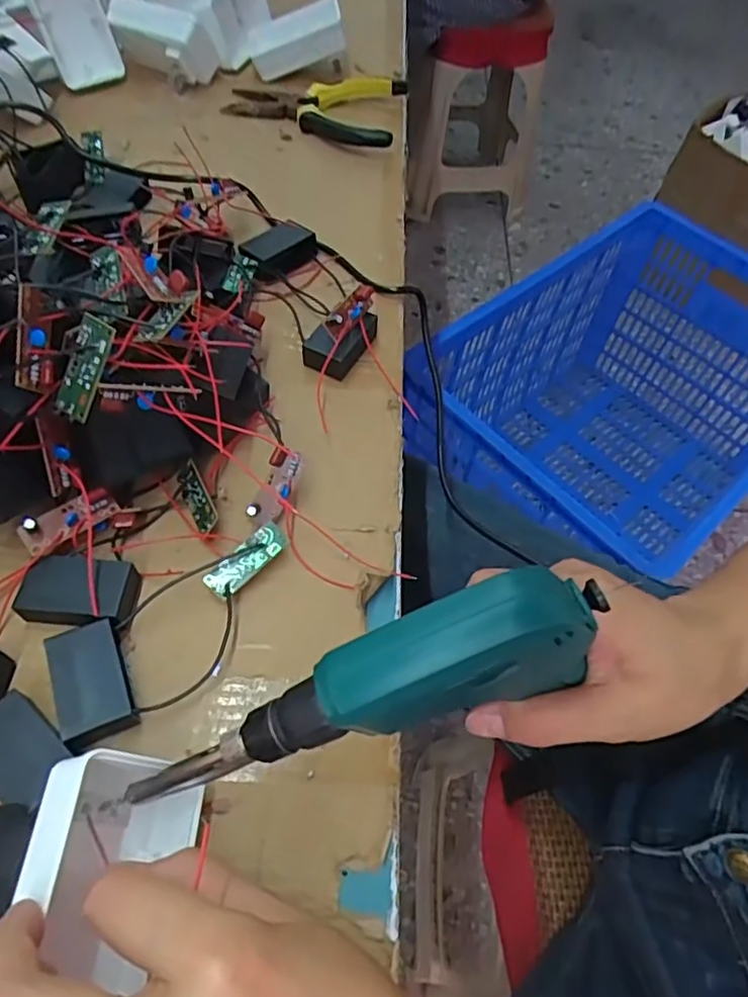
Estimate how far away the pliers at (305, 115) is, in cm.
54.4
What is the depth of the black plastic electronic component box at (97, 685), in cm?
27.7
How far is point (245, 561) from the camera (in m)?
0.310
